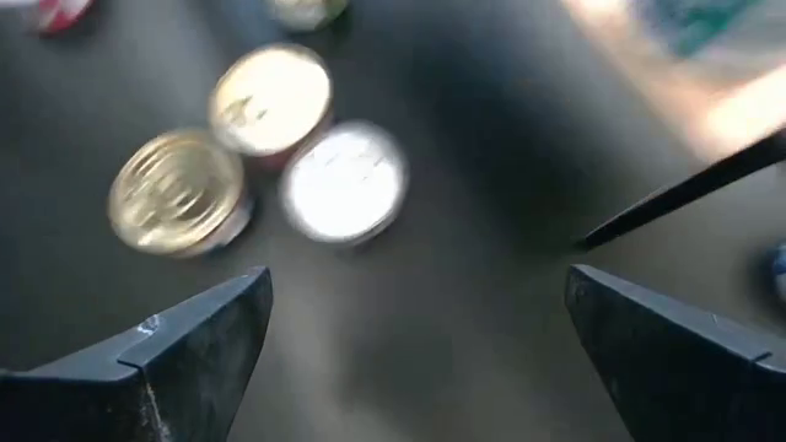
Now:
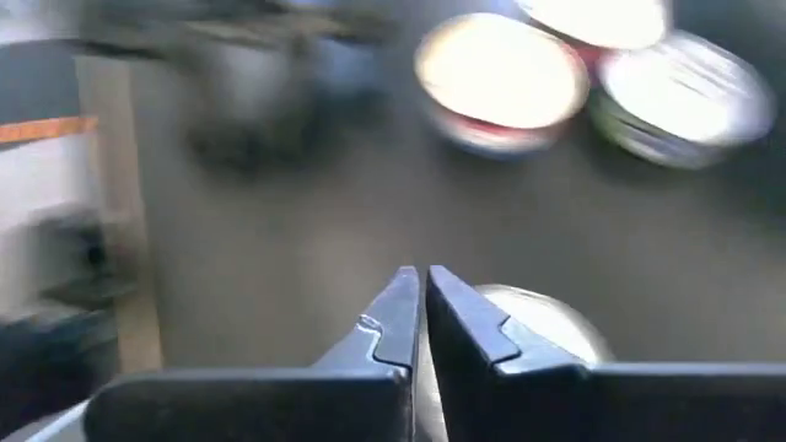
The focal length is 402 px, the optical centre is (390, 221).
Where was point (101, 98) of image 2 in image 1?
out of view
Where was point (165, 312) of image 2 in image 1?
out of view
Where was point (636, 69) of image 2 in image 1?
[314, 178]
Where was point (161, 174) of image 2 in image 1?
out of view
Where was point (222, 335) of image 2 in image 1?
out of view
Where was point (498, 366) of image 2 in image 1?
on the gripper
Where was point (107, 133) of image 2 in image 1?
out of view
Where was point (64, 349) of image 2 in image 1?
out of view
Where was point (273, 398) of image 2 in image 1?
on the gripper
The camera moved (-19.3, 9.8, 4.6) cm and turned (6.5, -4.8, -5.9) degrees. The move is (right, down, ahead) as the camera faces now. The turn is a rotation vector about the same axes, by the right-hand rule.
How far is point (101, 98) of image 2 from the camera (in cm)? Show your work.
Match in image 1: out of view, so can't triangulate
Depth ≈ 31.5 cm
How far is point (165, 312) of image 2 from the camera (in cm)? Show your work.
Match in image 1: out of view, so can't triangulate
Depth ≈ 24.4 cm
